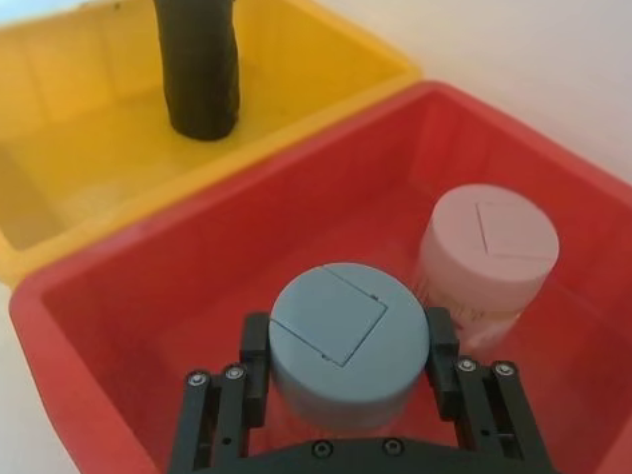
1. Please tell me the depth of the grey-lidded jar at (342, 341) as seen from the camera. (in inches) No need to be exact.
The depth is 6 inches.
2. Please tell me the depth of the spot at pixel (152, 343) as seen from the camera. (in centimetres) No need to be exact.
Maybe 25 centimetres.
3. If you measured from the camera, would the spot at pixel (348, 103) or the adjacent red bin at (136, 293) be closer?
It's the adjacent red bin at (136, 293).
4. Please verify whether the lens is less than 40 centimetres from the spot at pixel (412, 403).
Yes
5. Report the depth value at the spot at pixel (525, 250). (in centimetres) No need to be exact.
Somewhere near 20 centimetres.
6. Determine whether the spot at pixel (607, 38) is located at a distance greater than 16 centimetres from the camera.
Yes
